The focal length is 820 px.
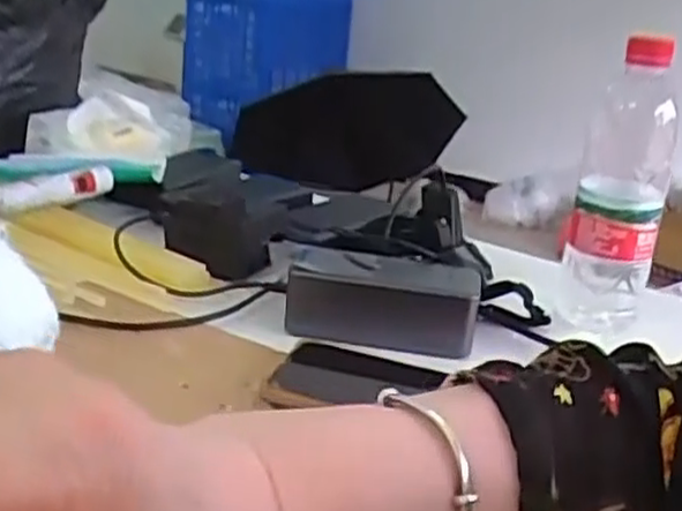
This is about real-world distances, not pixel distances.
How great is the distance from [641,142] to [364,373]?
270 millimetres

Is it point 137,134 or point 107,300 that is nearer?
point 107,300

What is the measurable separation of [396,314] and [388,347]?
0.090ft

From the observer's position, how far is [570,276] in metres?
0.658

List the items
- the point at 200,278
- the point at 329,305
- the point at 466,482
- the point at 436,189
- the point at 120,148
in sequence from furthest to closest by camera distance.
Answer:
the point at 120,148 → the point at 436,189 → the point at 200,278 → the point at 329,305 → the point at 466,482

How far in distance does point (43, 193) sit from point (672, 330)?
0.527 m

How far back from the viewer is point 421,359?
569 millimetres

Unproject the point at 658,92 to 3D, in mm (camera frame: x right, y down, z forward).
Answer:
(227, -116, 582)

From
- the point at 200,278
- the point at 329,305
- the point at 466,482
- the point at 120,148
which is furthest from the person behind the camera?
the point at 120,148

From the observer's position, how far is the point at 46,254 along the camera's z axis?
655 mm

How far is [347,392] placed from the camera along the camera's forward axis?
580 mm

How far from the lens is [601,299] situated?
0.620 m

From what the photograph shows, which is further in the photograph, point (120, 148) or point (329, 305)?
point (120, 148)

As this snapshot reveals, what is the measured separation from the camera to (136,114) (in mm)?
928

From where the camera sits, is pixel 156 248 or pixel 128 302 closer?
pixel 128 302

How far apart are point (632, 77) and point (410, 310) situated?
233 mm

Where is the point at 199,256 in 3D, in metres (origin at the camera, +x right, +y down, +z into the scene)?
(-0.109, 0.001, 0.640)

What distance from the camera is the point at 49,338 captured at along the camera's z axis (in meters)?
0.508

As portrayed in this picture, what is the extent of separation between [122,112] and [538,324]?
548 millimetres

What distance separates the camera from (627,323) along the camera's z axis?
628 millimetres

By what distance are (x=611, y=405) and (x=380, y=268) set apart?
322 mm

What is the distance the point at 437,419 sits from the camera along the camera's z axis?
0.257 metres

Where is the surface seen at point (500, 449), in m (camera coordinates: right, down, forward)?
(0.050, 0.061, 0.257)
